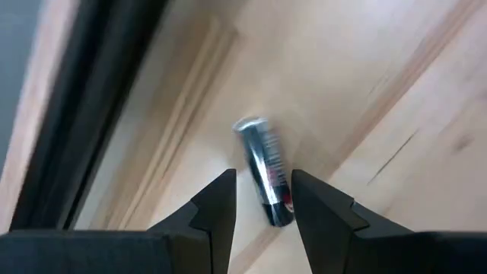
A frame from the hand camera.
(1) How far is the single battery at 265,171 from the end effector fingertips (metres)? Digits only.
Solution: 0.010
